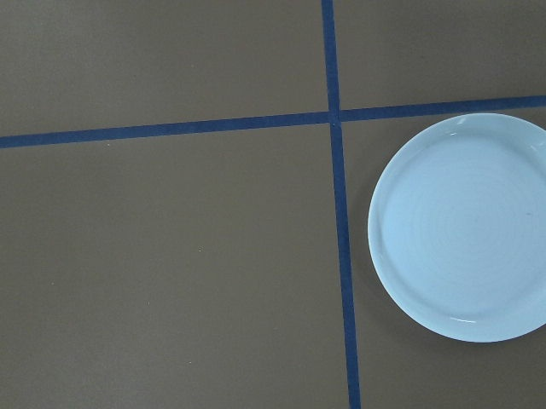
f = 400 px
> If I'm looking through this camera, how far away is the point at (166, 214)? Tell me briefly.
Maybe 35.9 centimeters.
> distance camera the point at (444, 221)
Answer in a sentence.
The point at (444, 221) sits about 34.7 centimeters away.
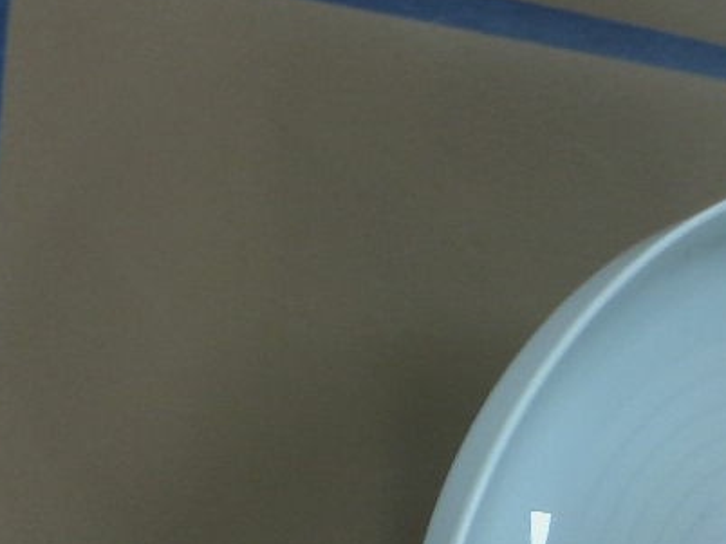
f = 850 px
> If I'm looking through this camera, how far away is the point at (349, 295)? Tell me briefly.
Maybe 20.2 centimeters.
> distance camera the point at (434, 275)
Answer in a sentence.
The point at (434, 275) sits about 21.0 centimeters away.
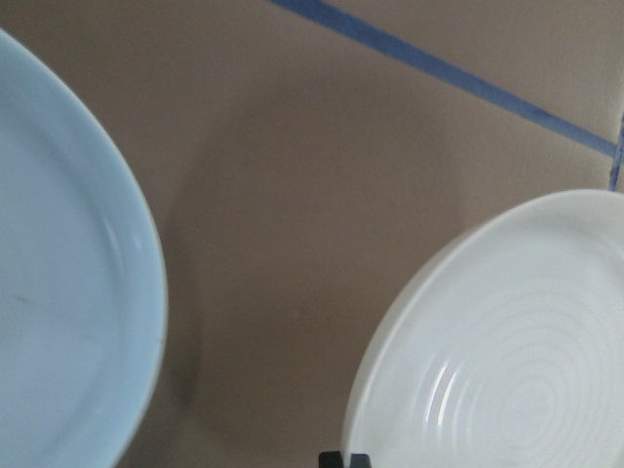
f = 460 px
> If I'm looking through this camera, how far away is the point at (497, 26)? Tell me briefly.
Maybe 26.8 centimeters.
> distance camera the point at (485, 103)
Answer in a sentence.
The point at (485, 103) sits about 27.2 centimeters away.
